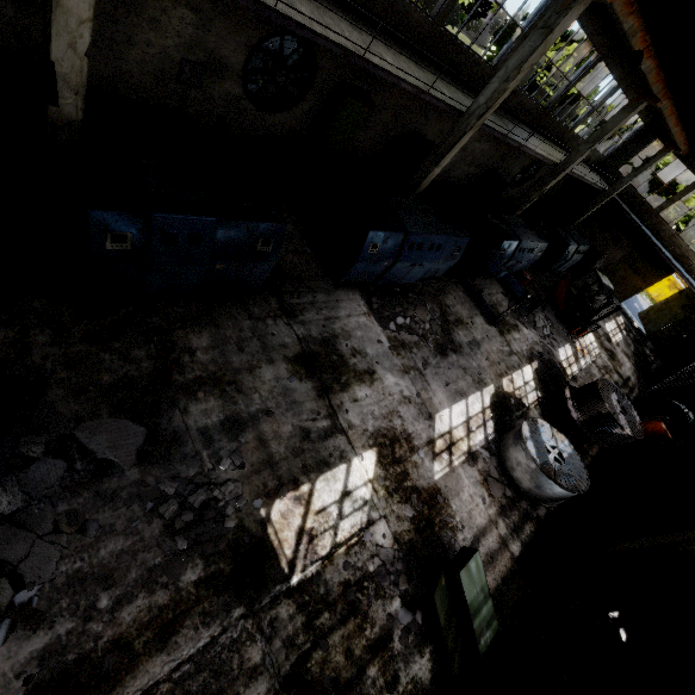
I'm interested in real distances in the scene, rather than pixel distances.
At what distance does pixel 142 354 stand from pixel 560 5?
40.7 feet

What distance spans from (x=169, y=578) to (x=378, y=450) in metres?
4.36

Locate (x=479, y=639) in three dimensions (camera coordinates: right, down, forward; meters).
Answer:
(2.20, 4.90, 6.61)

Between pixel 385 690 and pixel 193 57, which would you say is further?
pixel 193 57

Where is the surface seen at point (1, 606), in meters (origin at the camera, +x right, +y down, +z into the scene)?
(-3.67, 2.74, 4.05)

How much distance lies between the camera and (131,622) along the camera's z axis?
4579 mm

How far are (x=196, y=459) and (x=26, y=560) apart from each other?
84.9 inches

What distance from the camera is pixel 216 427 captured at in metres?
6.35

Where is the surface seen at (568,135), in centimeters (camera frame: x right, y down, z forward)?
(1216, -1173, 2102)

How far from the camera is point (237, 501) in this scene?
5.93m

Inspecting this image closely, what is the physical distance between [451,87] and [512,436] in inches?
433

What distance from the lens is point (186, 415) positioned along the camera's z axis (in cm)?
616

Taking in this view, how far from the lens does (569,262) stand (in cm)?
2277

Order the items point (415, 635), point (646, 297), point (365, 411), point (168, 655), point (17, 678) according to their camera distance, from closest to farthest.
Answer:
point (17, 678) → point (168, 655) → point (415, 635) → point (365, 411) → point (646, 297)

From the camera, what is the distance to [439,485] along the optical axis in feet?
28.1

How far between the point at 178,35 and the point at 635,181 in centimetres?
3401

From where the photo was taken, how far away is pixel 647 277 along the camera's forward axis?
26874 millimetres

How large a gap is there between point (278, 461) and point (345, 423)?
1762 mm

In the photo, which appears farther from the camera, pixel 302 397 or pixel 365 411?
pixel 365 411

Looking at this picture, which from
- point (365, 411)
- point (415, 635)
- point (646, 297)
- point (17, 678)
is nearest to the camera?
point (17, 678)

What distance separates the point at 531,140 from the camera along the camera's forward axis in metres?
16.5

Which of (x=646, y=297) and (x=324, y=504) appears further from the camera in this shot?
(x=646, y=297)

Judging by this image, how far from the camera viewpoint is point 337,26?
817 cm
